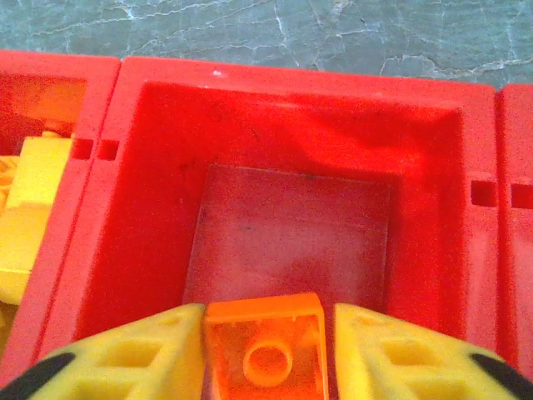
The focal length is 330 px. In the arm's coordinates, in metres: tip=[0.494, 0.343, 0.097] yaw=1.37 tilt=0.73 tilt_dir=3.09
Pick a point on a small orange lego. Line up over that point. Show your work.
Small orange lego: at (266, 354)
Where the gripper would land: (271, 319)
Error right in the image ~ -0.001 m
Error up in the image ~ -0.009 m
Image right, in the arm's axes = (cos(yaw), sin(yaw)) = (cos(1.37), sin(1.37)) = (0.199, 0.980)
Image up, in the arm's axes = (-sin(yaw), cos(yaw)) = (-0.980, 0.199)
Move = error right * image right + error up * image up = -0.001 * (0.199, 0.980) + (-0.009) * (-0.980, 0.199) = (0.009, -0.003) m
New position = tip + move = (0.494, 0.343) + (0.009, -0.003) = (0.503, 0.340) m
Length of the move = sqrt(0.009**2 + (-0.003)**2) = 0.009 m
Already lined up (within 0.02 m)? 0.009 < 0.02, so yes
